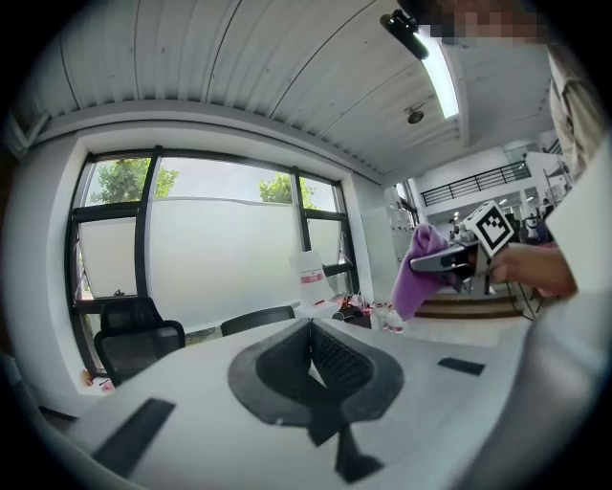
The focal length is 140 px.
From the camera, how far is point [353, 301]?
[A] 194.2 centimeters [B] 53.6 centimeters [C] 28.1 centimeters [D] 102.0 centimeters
A
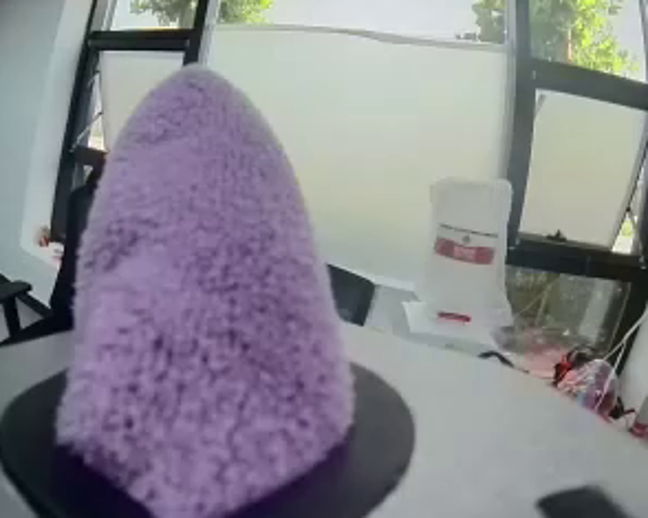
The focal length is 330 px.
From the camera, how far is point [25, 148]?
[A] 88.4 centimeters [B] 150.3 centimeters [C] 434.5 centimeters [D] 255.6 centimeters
B
